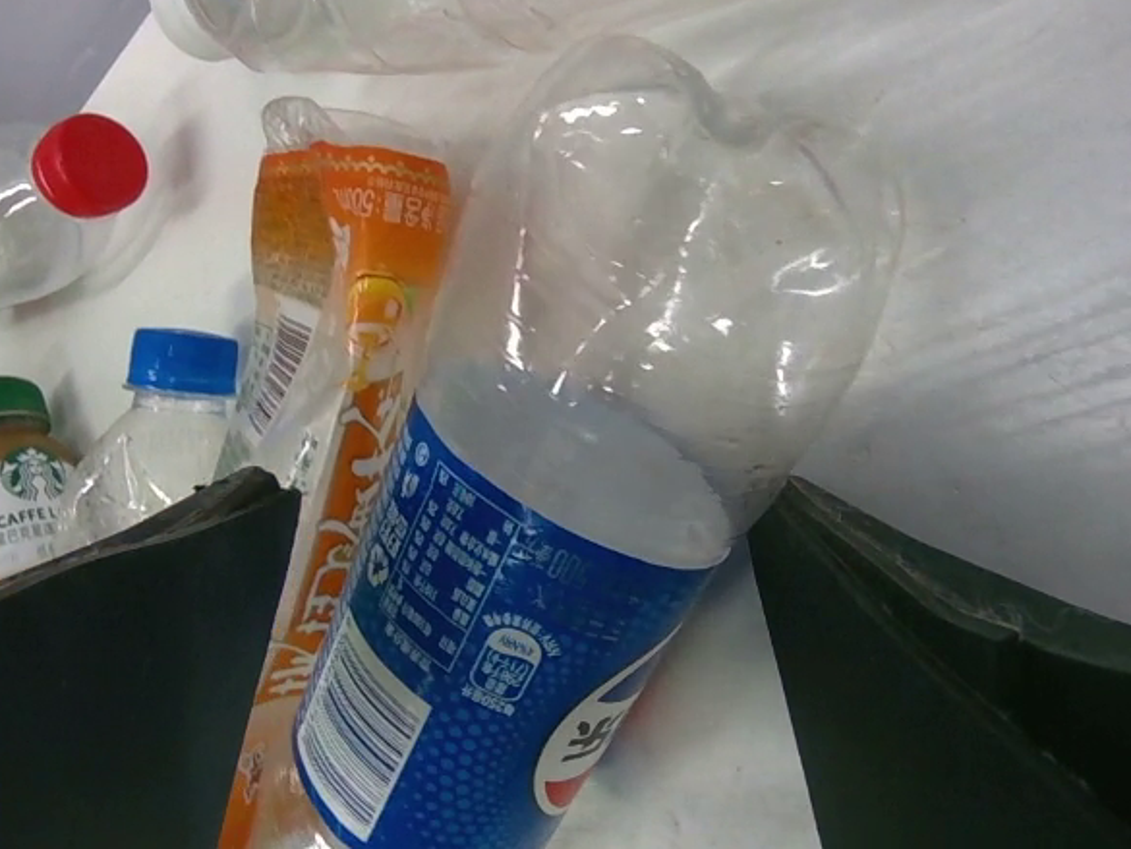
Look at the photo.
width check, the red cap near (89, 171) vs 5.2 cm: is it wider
No.
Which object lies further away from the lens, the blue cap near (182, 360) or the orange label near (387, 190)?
The blue cap.
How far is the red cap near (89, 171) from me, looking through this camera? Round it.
~27 cm.
